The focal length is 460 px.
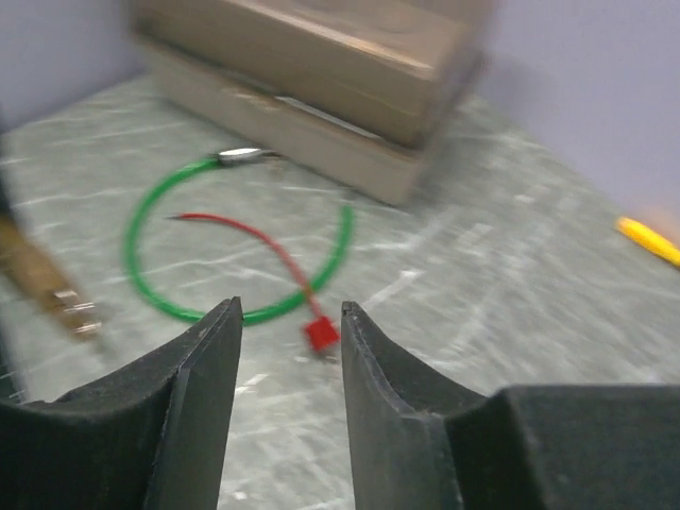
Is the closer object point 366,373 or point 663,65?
point 366,373

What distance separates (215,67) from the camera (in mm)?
546

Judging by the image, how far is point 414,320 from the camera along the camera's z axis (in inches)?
20.73

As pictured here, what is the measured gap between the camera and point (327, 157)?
22.34 inches

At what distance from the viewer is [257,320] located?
510 millimetres

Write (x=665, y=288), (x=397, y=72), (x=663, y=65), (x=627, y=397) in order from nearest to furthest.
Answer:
(x=627, y=397) → (x=397, y=72) → (x=663, y=65) → (x=665, y=288)

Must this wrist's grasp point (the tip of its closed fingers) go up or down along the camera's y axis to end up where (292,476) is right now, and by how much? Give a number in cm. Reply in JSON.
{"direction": "down", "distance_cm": 19.4}

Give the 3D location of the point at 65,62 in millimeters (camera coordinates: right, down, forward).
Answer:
(-401, -281, 639)

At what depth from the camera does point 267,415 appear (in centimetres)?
46.4

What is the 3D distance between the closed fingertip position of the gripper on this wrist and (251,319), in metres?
0.372

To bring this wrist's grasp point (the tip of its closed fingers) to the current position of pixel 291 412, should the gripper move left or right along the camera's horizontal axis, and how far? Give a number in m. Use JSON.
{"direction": "left", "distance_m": 0.033}

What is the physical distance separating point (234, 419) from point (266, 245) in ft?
0.671

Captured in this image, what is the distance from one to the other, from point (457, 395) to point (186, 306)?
0.479 m

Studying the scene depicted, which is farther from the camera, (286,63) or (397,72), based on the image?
(286,63)

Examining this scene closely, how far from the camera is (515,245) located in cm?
58.4

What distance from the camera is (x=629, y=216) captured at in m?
0.615

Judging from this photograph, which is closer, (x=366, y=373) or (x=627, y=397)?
(x=627, y=397)

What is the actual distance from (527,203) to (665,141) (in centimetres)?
15.5

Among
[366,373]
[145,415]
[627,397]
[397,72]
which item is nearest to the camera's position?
[627,397]

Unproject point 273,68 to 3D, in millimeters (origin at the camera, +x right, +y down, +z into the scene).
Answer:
(-75, -210, 512)

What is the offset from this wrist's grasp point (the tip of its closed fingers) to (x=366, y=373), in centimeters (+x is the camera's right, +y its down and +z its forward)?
(2.2, 0.5, -5.9)

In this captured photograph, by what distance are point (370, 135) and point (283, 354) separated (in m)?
0.254

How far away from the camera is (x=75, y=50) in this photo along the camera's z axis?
2.091 feet

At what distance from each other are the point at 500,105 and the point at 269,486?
1.946 ft

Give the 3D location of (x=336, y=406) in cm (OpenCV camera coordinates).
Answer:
(-0.5, 15.5, 47.4)

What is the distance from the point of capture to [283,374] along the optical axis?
1.593 feet

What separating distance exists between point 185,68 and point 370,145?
262 millimetres
